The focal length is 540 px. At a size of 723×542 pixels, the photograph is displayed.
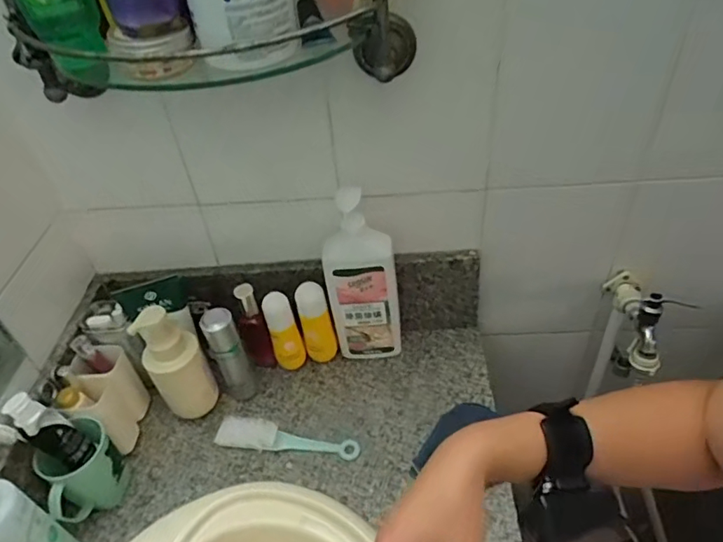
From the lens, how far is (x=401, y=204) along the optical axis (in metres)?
0.72

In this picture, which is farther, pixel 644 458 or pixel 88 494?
pixel 88 494

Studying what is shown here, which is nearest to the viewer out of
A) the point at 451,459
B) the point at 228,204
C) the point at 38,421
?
the point at 451,459

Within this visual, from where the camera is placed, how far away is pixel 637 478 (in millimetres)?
394

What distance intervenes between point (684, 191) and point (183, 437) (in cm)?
76.1

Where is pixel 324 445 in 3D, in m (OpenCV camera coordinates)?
(-0.050, 0.236, 0.723)

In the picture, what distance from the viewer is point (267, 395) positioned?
789 millimetres

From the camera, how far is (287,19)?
1.411 feet

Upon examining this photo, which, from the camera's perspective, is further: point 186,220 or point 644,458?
point 186,220

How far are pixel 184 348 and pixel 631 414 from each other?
1.732ft

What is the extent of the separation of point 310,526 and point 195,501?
15.2cm

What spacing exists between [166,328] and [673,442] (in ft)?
1.83

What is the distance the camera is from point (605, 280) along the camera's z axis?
0.80m

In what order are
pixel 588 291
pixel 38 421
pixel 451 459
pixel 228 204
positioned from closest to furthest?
pixel 451 459 → pixel 38 421 → pixel 228 204 → pixel 588 291

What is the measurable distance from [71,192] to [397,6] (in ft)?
1.61

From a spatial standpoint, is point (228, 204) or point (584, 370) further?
point (584, 370)

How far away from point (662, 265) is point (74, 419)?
83.3cm

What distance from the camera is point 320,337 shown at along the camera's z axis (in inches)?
31.29

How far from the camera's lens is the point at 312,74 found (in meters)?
0.61

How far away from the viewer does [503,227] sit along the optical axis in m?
0.74

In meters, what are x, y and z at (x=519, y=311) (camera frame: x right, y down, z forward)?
(0.248, 0.064, 0.843)

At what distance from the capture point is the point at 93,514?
679 millimetres

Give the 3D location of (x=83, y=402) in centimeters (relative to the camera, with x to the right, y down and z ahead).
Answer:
(-35.0, 16.5, 67.3)
